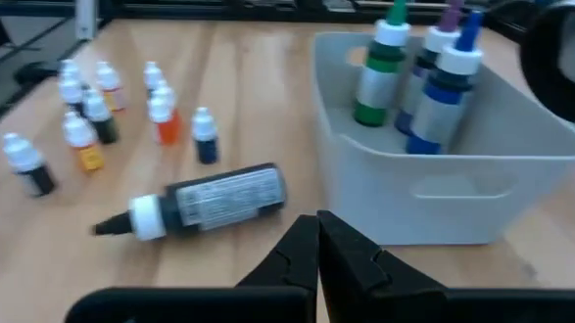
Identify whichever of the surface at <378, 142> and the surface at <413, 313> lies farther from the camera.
the surface at <378, 142>
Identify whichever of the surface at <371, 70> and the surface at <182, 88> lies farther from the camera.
the surface at <182, 88>
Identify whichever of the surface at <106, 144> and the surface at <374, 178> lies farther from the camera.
the surface at <106, 144>
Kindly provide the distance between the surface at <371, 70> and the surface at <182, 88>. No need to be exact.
218 mm
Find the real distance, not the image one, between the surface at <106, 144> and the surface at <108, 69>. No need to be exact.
80 mm
